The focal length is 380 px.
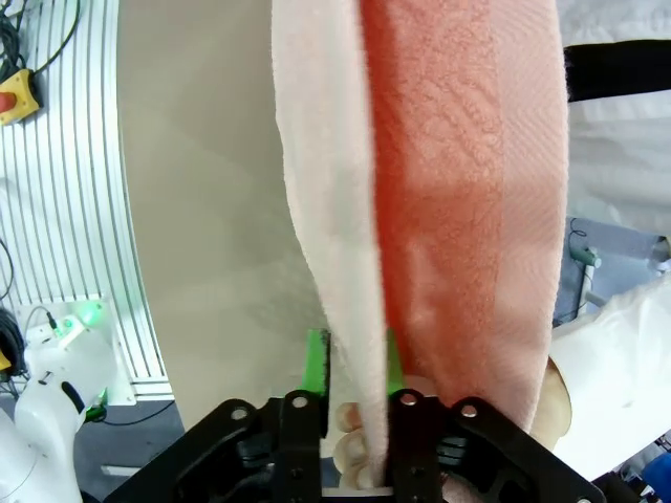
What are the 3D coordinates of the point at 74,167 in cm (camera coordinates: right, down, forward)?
(-46.3, -15.9, 53.9)

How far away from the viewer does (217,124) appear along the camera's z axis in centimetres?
44.8

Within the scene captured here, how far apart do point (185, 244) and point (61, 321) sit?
0.37m

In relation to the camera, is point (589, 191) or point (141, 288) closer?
point (589, 191)

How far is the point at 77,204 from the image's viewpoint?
0.56 meters

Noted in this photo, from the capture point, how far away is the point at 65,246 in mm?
573

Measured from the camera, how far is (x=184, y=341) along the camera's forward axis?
52.2 cm

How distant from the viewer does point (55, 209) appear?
21.68 inches

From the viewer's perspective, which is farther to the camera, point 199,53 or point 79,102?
point 79,102

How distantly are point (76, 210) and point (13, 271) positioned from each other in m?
0.22

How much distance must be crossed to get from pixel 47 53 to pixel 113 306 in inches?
19.70

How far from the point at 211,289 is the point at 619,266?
87.22 inches

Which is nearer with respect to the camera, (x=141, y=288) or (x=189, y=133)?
(x=189, y=133)

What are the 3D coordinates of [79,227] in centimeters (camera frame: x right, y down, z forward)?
(-46.6, -5.3, 56.9)

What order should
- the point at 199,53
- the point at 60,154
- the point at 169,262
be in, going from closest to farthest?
the point at 199,53 < the point at 169,262 < the point at 60,154

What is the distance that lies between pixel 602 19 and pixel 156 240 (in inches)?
26.49

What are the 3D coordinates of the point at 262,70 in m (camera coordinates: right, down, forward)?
(-0.096, -0.239, 0.437)

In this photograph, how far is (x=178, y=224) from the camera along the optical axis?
0.47 metres

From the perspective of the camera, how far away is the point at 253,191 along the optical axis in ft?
1.58

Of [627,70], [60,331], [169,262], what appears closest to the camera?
[627,70]

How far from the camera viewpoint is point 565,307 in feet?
6.01

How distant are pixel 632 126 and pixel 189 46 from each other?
1.838 feet

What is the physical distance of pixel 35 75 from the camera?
0.47 meters
